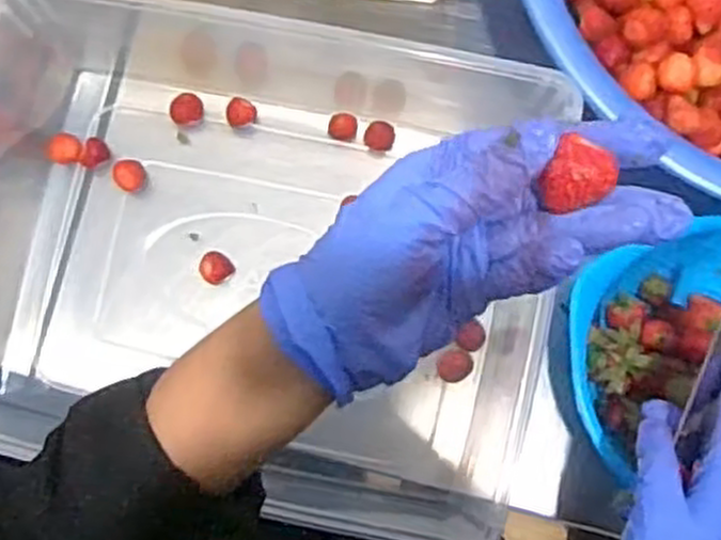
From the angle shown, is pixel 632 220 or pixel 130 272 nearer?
pixel 632 220

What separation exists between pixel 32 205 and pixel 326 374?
0.382m

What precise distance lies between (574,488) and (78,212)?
1.307ft

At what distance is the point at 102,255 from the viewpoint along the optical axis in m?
0.596

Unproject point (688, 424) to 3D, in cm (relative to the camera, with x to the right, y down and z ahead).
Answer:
(17.4, 8.2, 46.4)

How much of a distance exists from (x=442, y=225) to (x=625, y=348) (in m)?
0.311

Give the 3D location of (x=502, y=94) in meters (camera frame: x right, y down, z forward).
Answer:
(0.094, -0.117, 0.575)

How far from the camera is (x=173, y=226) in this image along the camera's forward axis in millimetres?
598

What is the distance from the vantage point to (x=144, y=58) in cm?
61.3

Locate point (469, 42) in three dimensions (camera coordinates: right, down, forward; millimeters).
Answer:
(81, -172, 647)

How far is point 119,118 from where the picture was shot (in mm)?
607

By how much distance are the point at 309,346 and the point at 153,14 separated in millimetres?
403

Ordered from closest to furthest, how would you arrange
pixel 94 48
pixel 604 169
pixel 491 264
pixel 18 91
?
pixel 604 169 → pixel 491 264 → pixel 18 91 → pixel 94 48

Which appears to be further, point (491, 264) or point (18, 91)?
point (18, 91)

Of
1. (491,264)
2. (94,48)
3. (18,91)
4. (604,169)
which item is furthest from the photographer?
(94,48)

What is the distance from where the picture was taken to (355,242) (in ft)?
0.936

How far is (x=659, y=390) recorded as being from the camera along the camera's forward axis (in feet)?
1.824

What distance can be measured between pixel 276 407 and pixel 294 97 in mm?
353

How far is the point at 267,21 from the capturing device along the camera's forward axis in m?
0.603

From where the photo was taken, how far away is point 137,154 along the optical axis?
23.65 inches

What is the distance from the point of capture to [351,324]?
288mm

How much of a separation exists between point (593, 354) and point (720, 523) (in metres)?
0.156

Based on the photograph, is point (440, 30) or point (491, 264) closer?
point (491, 264)
